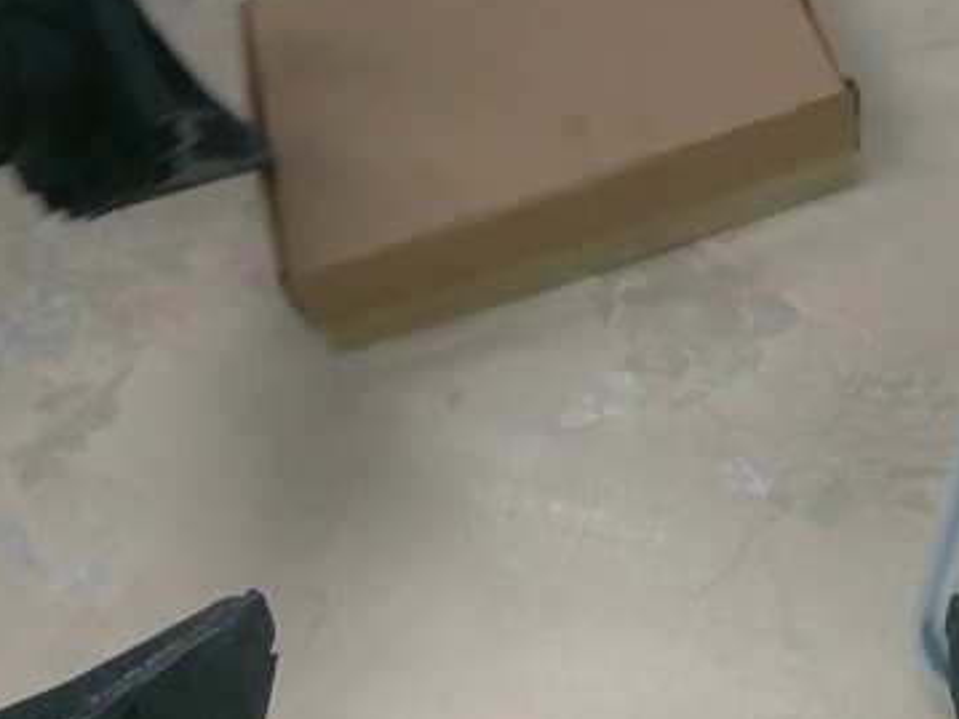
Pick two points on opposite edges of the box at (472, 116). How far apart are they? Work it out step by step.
Real size ≈ 25.4 cm
Edge pixels: (271, 184), (811, 4)
Size in the image = √((811 − 271)² + (184 − 4)²) = 569 px
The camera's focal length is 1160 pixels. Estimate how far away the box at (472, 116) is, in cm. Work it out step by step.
Distance from the camera = focal length × real size / size in the image = 1160 × 25.4 / 569 = 51.8 cm
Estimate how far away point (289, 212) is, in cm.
51.2
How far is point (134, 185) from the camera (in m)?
0.438
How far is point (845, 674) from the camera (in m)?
0.445
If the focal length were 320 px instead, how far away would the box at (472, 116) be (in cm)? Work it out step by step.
Distance from the camera = focal length × real size / size in the image = 320 × 25.4 / 569 = 14.3 cm
